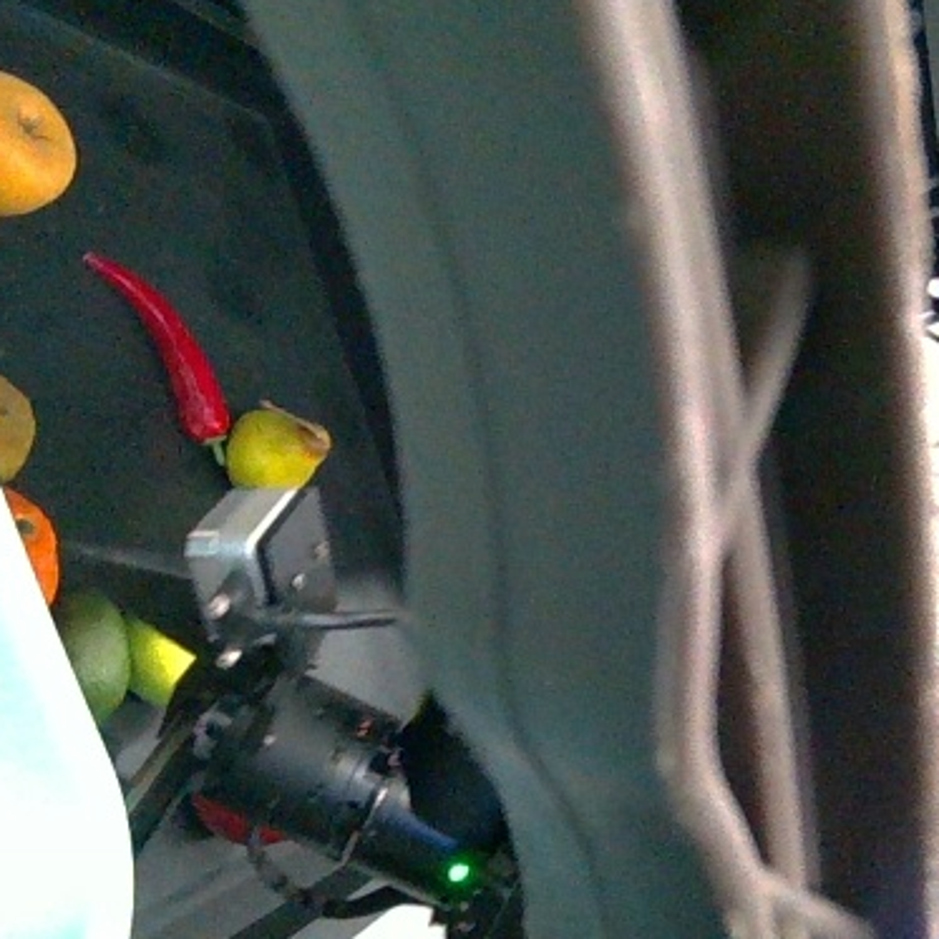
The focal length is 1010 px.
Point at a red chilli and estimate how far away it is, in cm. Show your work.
Location: (202, 406)
Endpoints: (118, 264), (222, 439)
Span in the image = √((222 − 118)² + (439 − 264)²) = 204 px
Actual span ≈ 13.8 cm
Depth = focal length × actual span / span in the image = 1010 × 13.8 / 204 = 68.3 cm
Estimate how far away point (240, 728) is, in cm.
35.4
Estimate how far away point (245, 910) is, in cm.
63.1
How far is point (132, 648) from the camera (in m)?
0.57
